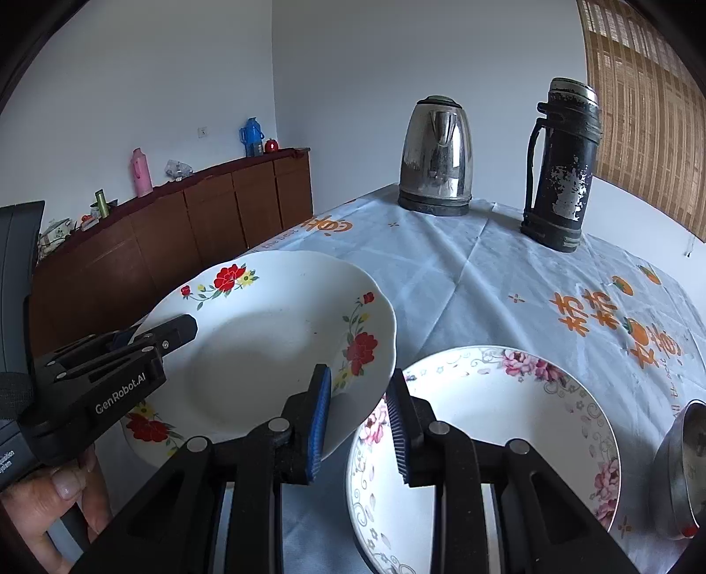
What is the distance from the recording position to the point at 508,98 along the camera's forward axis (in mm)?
1071

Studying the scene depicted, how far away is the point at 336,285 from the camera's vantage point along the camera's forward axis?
174mm

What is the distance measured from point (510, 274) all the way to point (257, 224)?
2052mm

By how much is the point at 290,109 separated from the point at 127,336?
8.608 ft

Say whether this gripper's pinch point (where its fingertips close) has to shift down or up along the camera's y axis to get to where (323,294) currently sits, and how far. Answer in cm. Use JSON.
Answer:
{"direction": "up", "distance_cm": 4.3}

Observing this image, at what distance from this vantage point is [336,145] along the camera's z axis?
1957mm

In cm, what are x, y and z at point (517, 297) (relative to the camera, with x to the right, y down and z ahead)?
(19.4, -0.8, 28.3)

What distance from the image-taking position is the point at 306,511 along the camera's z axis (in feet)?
0.40

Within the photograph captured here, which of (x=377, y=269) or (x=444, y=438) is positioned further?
(x=377, y=269)

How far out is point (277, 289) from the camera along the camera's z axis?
18.9 cm

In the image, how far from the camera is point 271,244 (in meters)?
0.40

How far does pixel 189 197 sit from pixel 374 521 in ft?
6.28

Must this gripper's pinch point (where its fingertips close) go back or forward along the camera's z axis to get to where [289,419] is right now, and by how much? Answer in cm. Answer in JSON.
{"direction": "back", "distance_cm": 4.7}

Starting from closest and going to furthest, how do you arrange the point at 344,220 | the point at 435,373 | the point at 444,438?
the point at 444,438
the point at 435,373
the point at 344,220

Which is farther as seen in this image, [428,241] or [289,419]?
[428,241]

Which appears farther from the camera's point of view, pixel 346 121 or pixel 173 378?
pixel 346 121

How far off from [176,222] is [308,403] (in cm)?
186.3

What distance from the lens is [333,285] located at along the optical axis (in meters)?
0.17

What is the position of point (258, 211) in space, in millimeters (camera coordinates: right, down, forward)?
(-771, -739, 1975)

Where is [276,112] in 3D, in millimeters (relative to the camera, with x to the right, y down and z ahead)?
(-773, -1863, 2079)

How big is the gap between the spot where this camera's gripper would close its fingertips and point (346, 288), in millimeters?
62

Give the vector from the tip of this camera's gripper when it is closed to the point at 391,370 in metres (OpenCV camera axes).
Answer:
(0.014, -0.008, -0.017)

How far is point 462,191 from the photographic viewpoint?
0.49 meters

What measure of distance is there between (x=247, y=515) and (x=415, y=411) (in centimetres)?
6.2

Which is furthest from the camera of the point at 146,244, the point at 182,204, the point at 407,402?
the point at 182,204

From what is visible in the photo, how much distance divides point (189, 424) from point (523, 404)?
0.727 ft

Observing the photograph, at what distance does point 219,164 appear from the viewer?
1908mm
